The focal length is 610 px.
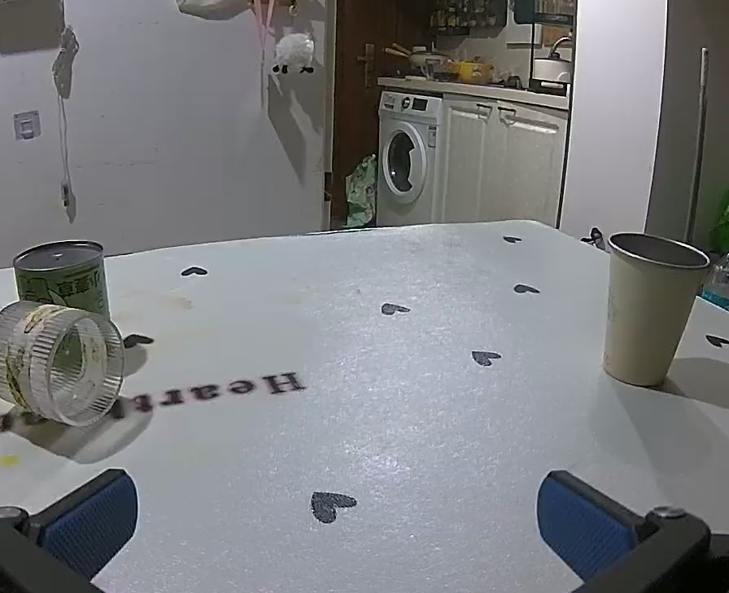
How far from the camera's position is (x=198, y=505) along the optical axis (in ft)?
0.990

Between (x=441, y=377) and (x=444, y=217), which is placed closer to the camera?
(x=441, y=377)

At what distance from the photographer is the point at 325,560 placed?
0.270 meters

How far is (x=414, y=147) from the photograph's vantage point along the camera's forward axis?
3080 millimetres

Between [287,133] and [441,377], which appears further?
[287,133]

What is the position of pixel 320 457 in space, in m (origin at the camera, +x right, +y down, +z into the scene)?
(-0.026, 0.094, 0.348)

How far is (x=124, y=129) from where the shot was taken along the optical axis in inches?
46.39

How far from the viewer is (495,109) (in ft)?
8.138

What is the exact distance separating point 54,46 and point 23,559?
1269 mm

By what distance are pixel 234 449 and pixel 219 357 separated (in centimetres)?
12.2

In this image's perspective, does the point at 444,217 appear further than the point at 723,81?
Yes

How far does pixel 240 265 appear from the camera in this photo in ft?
2.164

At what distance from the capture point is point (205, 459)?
0.340 m

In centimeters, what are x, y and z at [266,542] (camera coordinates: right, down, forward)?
(-4.8, 12.1, 28.0)

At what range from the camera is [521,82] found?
288.7 cm

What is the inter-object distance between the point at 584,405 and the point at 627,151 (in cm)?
168.5

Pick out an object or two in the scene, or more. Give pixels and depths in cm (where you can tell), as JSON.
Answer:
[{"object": "grey heart-print table cover", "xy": [380, 391], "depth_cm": 42.4}, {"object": "green tin", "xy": [63, 276], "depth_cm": 40.4}, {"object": "clear ribbed glass", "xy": [54, 362]}]

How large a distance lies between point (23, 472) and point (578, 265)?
0.642m
